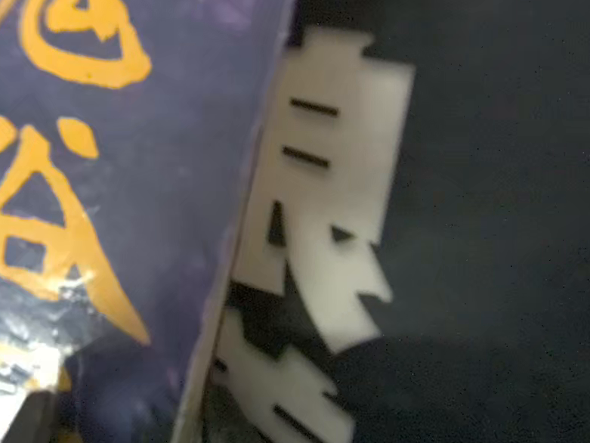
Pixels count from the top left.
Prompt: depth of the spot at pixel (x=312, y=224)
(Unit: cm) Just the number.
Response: 8.3

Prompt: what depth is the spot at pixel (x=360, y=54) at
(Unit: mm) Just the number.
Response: 73

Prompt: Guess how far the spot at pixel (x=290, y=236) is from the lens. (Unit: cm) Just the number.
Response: 8.6

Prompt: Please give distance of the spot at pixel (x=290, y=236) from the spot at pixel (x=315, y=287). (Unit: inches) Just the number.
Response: 0.3

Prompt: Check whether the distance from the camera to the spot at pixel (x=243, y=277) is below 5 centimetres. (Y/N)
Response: N

